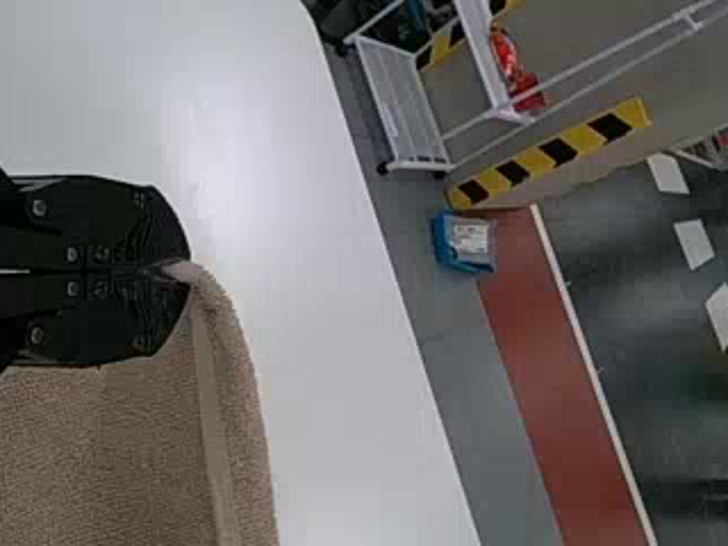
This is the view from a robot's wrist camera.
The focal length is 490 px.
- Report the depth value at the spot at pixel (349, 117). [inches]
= 72.1
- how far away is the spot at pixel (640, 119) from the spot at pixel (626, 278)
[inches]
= 93.6
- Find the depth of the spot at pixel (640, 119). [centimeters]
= 165.6
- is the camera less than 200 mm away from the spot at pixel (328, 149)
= No
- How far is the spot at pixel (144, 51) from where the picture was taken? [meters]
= 0.335
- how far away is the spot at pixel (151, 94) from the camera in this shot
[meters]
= 0.329
